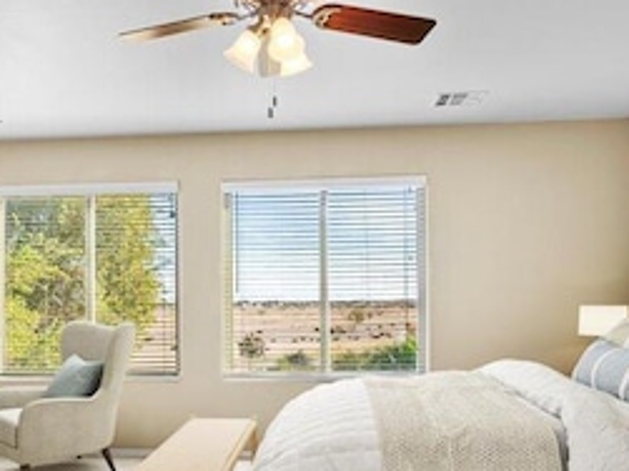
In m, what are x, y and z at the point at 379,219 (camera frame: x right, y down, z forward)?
(0.48, -0.10, 5.74)

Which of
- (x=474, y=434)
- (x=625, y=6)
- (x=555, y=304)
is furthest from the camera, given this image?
(x=555, y=304)

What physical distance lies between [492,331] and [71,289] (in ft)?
10.9

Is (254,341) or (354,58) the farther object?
(254,341)

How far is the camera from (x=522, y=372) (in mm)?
4022

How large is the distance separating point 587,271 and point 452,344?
1.11 meters

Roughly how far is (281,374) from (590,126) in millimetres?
2932

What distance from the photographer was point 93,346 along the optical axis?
5.19 metres

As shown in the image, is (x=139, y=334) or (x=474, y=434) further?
(x=139, y=334)

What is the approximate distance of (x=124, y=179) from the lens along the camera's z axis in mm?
5751

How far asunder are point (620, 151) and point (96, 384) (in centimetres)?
412

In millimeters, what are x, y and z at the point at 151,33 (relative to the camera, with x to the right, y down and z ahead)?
(-615, -741, 2782)

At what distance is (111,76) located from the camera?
166 inches

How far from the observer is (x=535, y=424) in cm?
282

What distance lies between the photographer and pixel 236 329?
18.8ft

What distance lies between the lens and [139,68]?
4.11 metres

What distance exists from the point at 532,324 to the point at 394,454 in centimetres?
314

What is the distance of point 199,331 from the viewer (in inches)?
221

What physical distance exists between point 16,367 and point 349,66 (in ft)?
11.9

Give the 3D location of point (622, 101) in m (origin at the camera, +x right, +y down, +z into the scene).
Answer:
(2.02, -0.86, 5.13)

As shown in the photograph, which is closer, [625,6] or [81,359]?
[625,6]

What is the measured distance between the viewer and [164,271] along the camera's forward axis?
5.77 metres

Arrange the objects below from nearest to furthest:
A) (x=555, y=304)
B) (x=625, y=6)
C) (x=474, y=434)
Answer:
(x=474, y=434) → (x=625, y=6) → (x=555, y=304)
